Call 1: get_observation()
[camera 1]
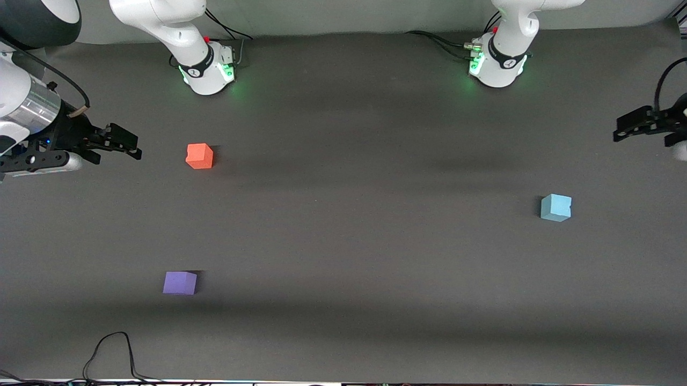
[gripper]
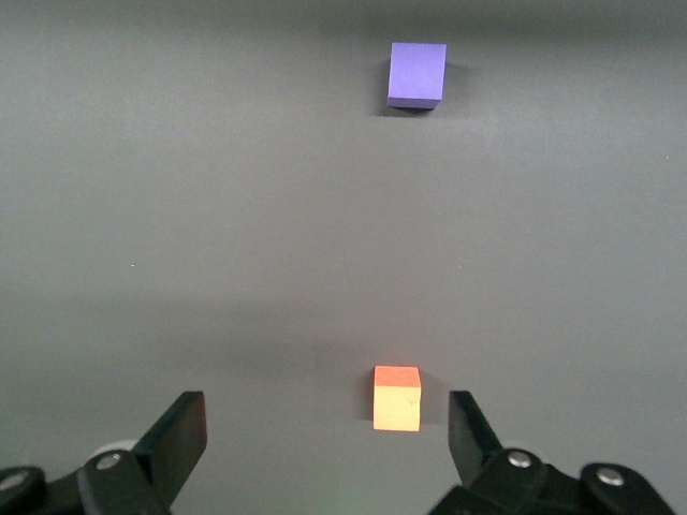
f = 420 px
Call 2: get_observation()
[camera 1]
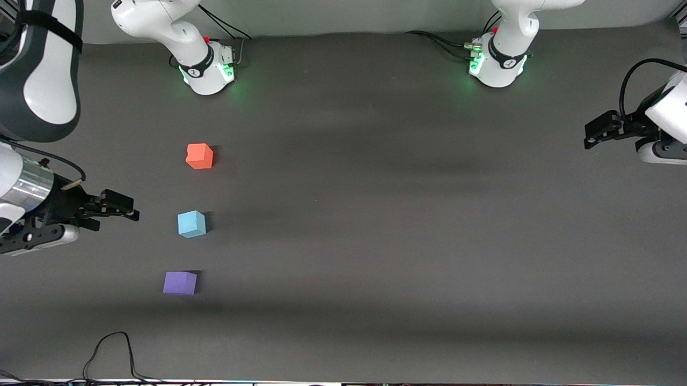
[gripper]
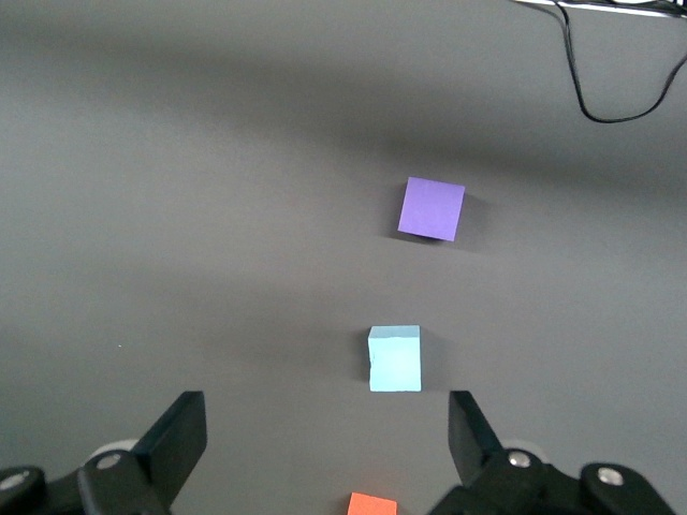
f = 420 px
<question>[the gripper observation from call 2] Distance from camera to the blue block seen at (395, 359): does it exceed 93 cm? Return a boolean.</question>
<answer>false</answer>
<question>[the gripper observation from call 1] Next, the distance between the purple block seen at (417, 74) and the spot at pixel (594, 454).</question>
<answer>57.6 cm</answer>
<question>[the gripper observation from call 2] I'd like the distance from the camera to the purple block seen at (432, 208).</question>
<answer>45.3 cm</answer>
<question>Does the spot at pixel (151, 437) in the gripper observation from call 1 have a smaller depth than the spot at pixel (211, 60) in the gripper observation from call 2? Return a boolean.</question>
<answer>true</answer>
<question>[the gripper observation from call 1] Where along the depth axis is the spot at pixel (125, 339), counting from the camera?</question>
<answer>61.9 cm</answer>
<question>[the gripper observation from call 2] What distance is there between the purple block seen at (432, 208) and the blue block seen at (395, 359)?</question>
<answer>17.0 cm</answer>
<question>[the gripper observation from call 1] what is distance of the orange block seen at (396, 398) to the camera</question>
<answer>54.2 cm</answer>
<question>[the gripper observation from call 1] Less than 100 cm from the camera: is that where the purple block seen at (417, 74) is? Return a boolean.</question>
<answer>true</answer>
